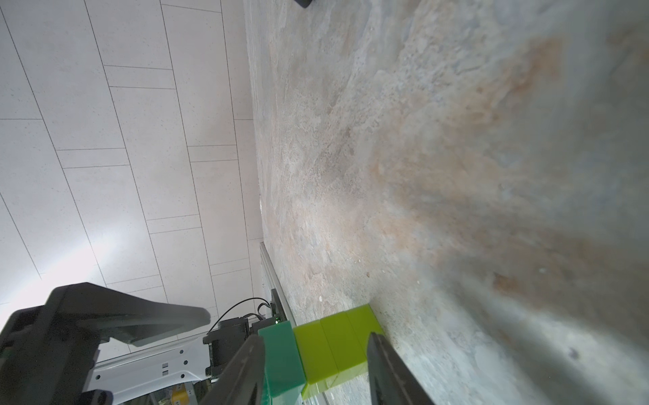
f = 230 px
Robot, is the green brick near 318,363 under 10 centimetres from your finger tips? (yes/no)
Yes.
